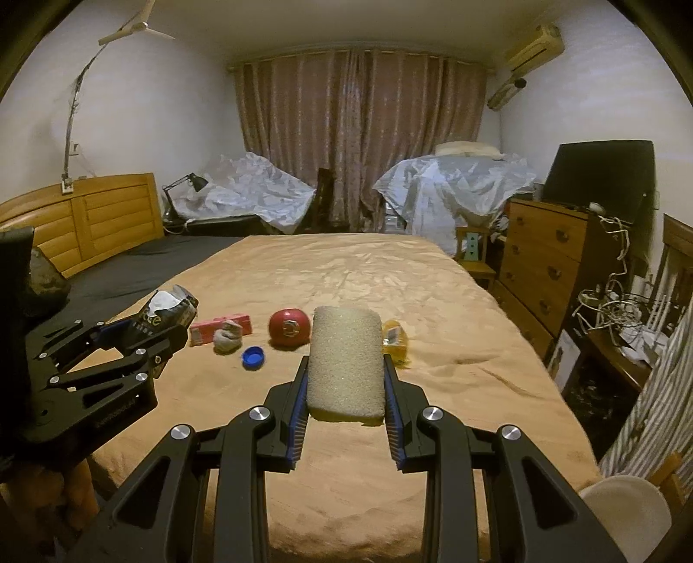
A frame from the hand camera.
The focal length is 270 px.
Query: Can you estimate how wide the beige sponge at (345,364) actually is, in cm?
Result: Approx. 2.9 cm.
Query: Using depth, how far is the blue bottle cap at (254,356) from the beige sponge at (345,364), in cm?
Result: Approx. 37.9 cm.
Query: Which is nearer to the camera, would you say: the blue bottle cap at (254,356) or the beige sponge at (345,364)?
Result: The beige sponge.
